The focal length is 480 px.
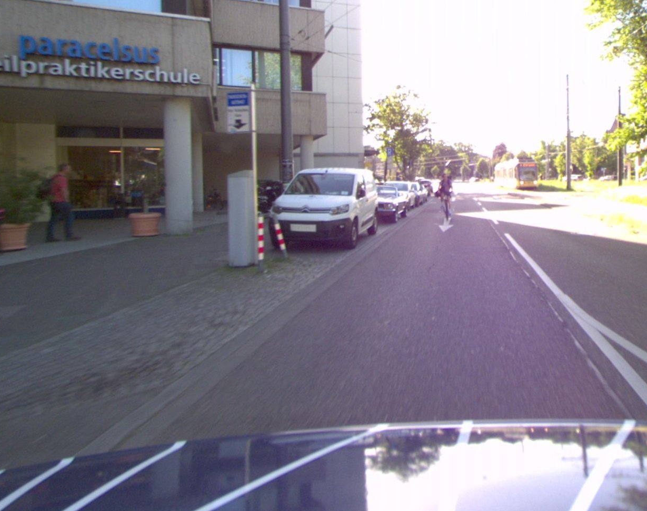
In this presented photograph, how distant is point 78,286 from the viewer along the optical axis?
8.96 m

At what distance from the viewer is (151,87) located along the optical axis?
505 inches

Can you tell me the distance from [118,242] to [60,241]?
3.58ft

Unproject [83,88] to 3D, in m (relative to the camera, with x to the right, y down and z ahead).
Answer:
(-5.16, -3.93, 12.64)

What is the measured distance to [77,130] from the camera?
20.5 meters

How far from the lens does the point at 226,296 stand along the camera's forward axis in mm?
7811

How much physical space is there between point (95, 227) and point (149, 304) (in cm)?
1183

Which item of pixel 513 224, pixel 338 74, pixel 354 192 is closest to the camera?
pixel 354 192

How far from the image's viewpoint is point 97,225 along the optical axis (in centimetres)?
1905

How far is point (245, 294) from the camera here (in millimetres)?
7820

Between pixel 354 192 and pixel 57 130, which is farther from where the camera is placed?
pixel 57 130

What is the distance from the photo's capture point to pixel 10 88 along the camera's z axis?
40.8ft

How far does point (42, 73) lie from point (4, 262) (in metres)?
4.24

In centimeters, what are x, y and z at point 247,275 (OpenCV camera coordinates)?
(-107, 28, 867)

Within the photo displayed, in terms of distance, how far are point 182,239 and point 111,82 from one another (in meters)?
4.05

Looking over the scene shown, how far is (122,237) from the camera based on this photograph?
15.1 m

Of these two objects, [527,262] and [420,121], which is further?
[420,121]

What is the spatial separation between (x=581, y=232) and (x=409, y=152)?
4905 centimetres

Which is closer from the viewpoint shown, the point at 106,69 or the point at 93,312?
the point at 93,312

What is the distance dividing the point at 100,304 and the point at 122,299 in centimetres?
33

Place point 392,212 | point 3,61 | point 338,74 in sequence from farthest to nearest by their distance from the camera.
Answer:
point 338,74 → point 392,212 → point 3,61

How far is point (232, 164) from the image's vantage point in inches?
1476

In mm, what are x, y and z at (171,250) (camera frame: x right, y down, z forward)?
(-3129, -227, 12414)
